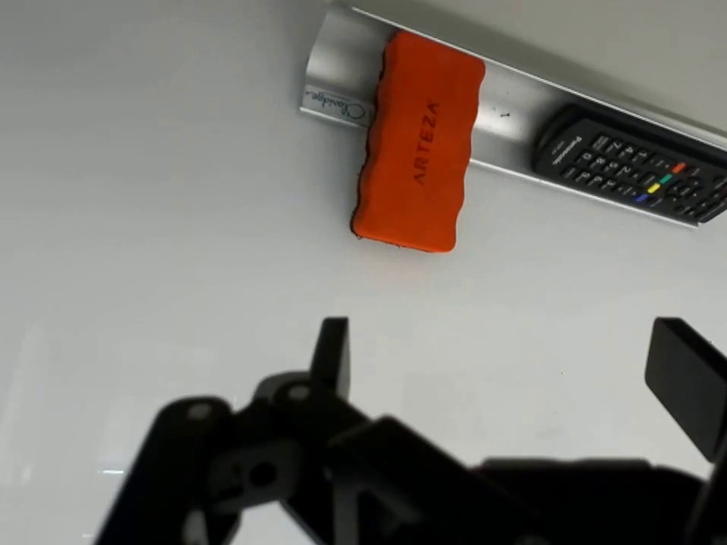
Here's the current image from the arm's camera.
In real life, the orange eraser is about 11.1 centimetres long.
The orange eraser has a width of 5.7 centimetres.
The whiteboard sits 28.4 centimetres from the camera.
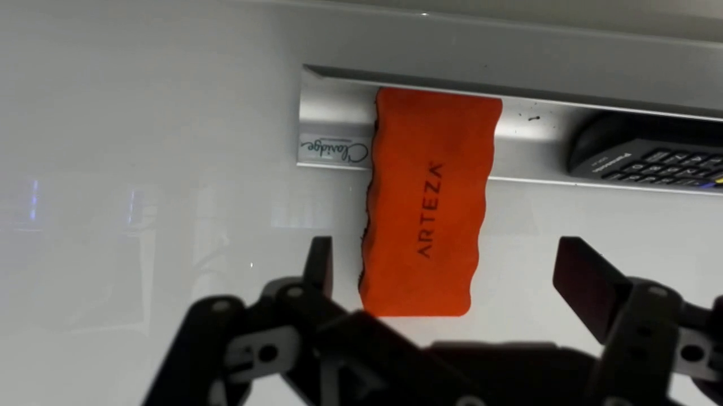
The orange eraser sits 18.9 centimetres from the camera.
